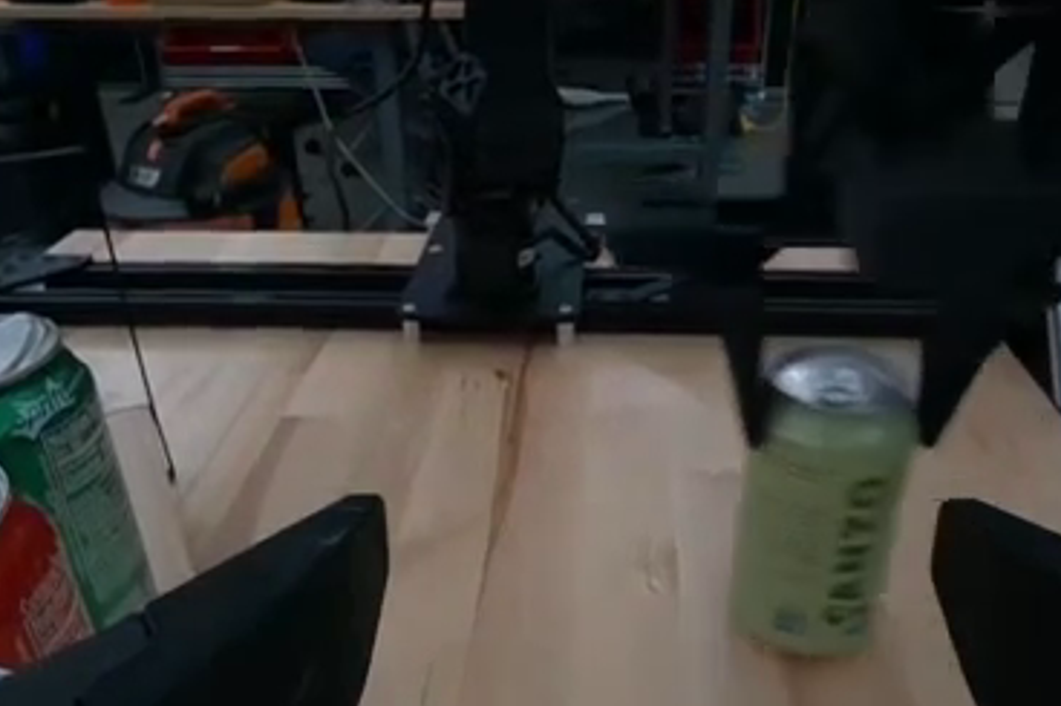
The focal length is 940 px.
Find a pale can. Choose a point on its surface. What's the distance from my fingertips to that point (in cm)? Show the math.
Where the fingertips would meet: pixel (672, 545), depth ≈ 11.0 cm
Pale can: pixel (826, 471), depth ≈ 35.0 cm
Ahead = object depth - fingertip depth = 35.0 - 11.0 = 24.0 cm
Right of the fingertips ≈ 8.0 cm
Down from the fingertips ≈ 1.4 cm
Total distance = √(ahead² + right² + down²) = √(24.0² + 8.0² + 1.4²) = 25.3 cm
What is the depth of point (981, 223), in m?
0.260
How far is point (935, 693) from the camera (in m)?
0.381
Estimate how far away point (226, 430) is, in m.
0.553
